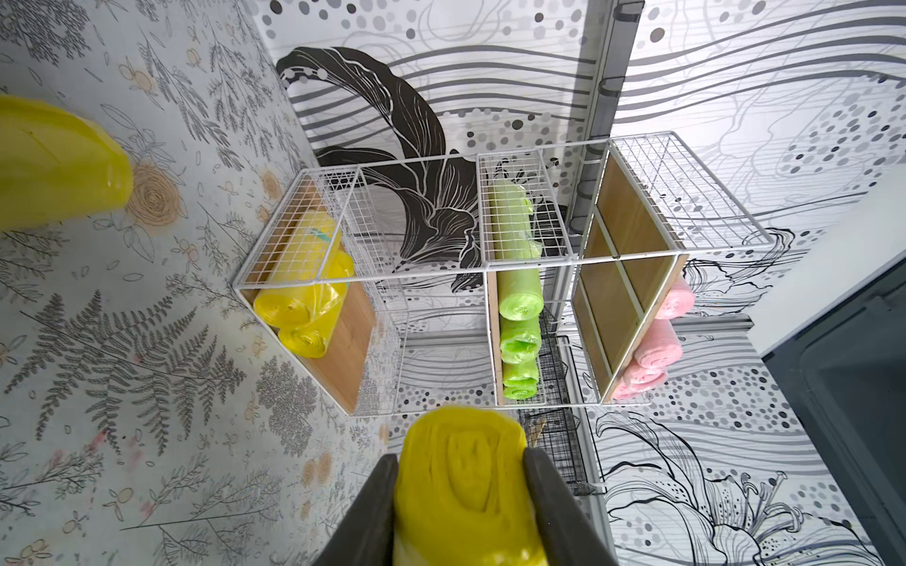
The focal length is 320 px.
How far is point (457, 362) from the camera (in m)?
0.89
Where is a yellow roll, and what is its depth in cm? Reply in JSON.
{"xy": [464, 510], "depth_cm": 7.3}
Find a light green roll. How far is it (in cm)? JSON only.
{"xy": [520, 333], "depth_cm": 35.6}
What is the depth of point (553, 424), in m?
0.71
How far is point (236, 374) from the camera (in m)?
0.30
